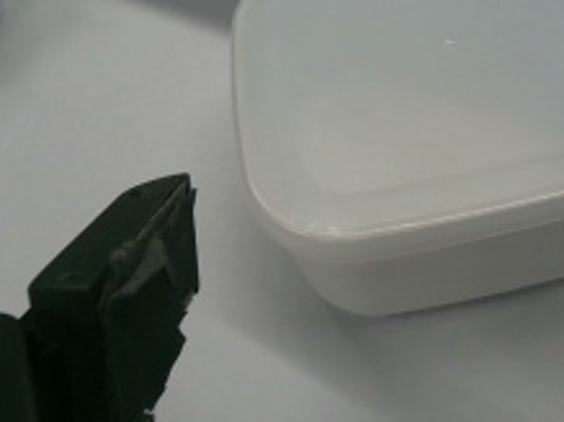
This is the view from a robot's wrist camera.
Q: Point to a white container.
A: [470, 111]
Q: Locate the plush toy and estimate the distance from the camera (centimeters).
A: No plush toy visible.
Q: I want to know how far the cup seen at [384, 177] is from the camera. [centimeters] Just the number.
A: No cup in view.
